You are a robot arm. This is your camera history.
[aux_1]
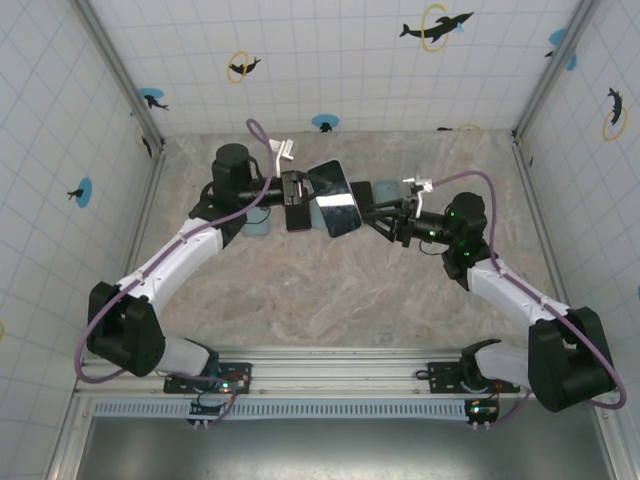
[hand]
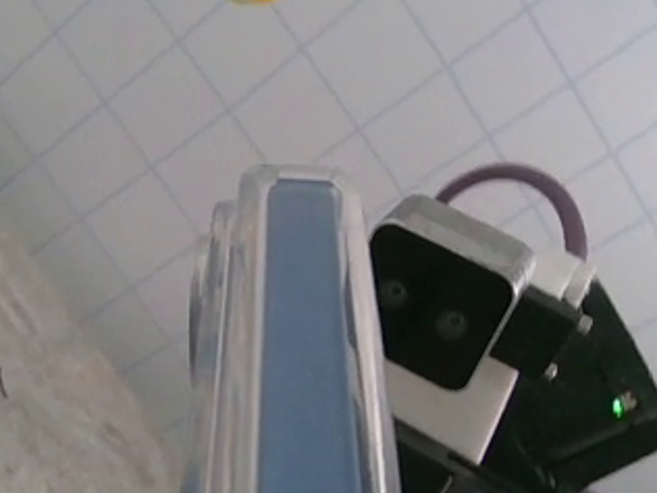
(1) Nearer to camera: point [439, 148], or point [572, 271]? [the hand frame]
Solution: Point [572, 271].
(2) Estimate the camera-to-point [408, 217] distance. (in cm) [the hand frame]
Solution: 22.5 cm.
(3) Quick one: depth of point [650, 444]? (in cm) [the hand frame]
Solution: 30.9 cm.
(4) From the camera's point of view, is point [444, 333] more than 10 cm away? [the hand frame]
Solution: Yep.
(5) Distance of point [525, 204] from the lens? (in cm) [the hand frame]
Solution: 70.6 cm.
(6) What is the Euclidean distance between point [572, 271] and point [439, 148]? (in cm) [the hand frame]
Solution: 47.5 cm.
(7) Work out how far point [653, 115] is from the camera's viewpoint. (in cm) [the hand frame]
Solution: 68.0 cm.
